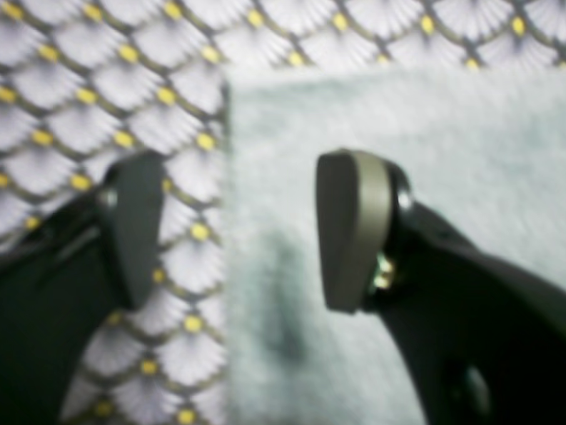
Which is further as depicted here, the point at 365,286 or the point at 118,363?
the point at 118,363

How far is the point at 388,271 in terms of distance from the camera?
0.091 m

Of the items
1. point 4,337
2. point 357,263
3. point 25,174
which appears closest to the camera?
point 4,337

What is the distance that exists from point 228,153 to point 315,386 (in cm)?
10.9

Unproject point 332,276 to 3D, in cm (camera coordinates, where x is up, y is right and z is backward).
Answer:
(-1.6, 1.2, -10.0)

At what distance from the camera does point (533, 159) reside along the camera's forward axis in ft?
0.581

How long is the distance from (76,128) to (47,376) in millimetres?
134

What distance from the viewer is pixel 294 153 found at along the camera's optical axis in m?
0.175

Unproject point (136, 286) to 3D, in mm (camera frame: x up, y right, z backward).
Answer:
(-19, -37, -94)

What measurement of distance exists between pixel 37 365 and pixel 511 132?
191mm

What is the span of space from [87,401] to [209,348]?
2.38 inches

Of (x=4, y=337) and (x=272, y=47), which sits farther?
(x=272, y=47)

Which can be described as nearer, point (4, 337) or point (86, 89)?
point (4, 337)

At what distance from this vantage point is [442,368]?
78 millimetres

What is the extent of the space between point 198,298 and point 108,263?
0.299 feet

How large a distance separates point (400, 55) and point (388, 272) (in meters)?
0.124

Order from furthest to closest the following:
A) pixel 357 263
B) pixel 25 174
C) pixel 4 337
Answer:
pixel 25 174, pixel 357 263, pixel 4 337

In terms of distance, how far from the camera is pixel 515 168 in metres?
0.177

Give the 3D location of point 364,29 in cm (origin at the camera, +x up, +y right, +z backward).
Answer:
(8.3, 3.6, -17.7)

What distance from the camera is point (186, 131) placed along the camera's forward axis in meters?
0.172

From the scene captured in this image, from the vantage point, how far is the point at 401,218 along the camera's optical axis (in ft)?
0.281

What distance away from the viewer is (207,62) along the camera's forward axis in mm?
173

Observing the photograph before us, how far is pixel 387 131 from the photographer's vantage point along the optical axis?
0.176 meters
